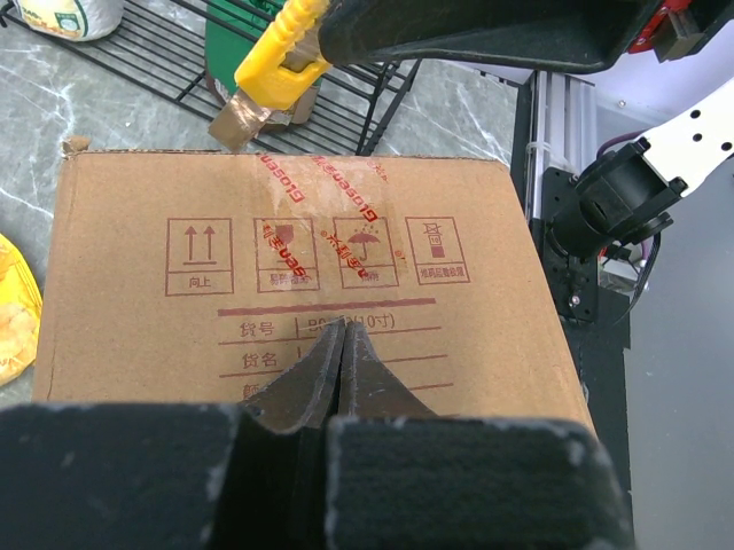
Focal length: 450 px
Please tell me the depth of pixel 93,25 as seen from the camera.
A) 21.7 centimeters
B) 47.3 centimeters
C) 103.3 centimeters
B)
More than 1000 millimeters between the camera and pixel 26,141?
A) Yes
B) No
B)
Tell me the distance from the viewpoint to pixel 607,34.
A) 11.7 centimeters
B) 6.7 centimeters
A)
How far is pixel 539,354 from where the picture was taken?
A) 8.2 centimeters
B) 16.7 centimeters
B)
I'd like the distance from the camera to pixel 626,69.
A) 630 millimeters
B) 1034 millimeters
A)
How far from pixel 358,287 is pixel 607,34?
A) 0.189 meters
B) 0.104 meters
B)
